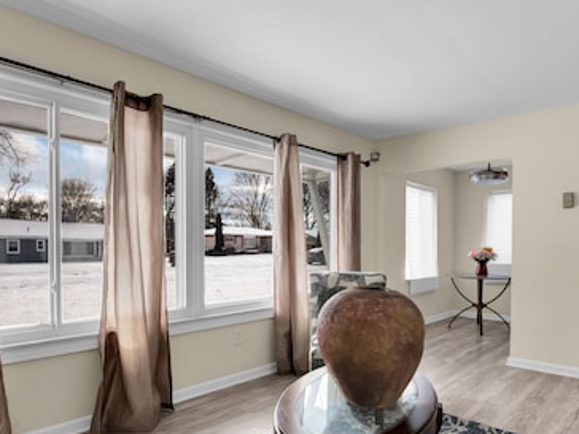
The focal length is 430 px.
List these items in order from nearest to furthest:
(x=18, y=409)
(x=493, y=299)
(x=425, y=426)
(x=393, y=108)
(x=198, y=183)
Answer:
(x=425, y=426) → (x=18, y=409) → (x=198, y=183) → (x=393, y=108) → (x=493, y=299)

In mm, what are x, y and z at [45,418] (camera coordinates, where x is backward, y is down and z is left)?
(-2457, 1170, 1391)

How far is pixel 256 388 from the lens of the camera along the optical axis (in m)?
3.35

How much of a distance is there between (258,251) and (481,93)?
229 cm

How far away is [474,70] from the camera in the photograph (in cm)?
312

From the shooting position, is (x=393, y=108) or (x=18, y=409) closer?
(x=18, y=409)

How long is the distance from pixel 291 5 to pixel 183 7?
0.58m

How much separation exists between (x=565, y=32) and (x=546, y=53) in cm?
27

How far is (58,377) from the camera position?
2.53 m

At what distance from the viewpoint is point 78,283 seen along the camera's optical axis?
2715 millimetres

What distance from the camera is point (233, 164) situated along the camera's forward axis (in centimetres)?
373

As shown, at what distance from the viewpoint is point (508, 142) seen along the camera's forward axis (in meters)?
4.04

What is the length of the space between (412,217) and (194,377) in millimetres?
3834

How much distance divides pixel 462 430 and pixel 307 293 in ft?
5.84

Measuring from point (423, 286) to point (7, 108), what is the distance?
497 cm

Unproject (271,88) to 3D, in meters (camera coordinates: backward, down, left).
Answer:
(-3.58, -1.01, 0.13)

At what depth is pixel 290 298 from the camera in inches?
150

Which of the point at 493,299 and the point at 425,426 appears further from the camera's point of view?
the point at 493,299

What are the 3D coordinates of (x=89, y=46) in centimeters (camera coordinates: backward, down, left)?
(-282, -102, 120)

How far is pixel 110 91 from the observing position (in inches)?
112

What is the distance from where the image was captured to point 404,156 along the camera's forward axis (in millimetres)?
4850

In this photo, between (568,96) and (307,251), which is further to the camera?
(307,251)

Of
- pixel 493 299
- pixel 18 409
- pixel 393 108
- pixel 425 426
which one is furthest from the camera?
pixel 493 299
